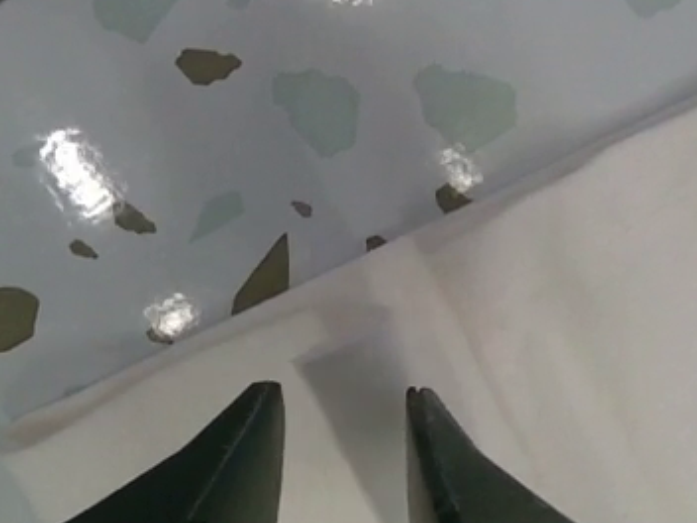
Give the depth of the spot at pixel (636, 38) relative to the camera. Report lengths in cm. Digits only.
17.1

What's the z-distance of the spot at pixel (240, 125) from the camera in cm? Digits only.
17.5

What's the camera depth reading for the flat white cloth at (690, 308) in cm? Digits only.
18.8

